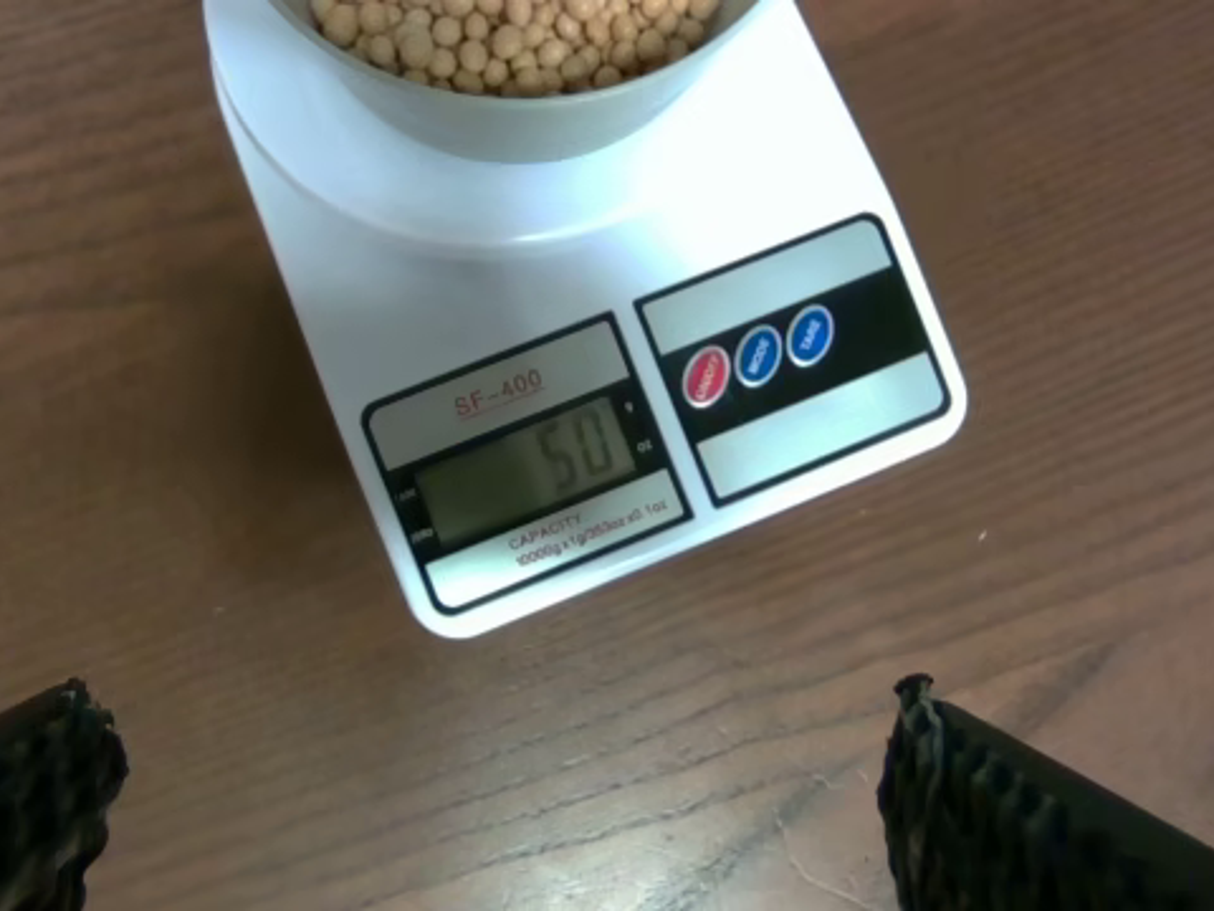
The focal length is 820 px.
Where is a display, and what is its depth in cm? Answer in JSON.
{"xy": [560, 456], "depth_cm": 20.4}
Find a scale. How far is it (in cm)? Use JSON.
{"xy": [628, 340], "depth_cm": 20.6}
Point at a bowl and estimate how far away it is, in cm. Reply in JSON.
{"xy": [514, 130], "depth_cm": 17.1}
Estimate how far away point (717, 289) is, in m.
0.21
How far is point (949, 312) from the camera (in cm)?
22.9
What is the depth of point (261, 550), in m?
0.22
